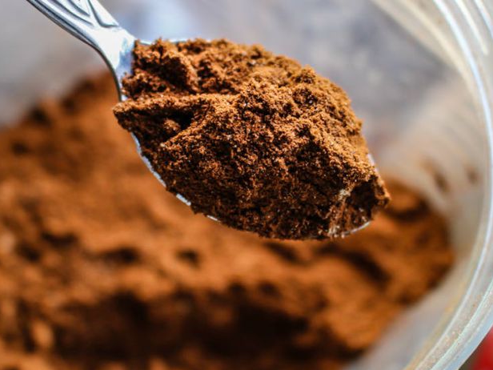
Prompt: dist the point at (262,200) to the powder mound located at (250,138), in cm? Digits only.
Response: 1

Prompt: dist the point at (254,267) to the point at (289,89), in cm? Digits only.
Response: 7

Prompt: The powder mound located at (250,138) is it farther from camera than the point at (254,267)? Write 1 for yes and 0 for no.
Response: 0

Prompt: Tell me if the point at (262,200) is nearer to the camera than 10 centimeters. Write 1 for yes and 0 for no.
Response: 0

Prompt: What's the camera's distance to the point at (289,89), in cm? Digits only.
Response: 17

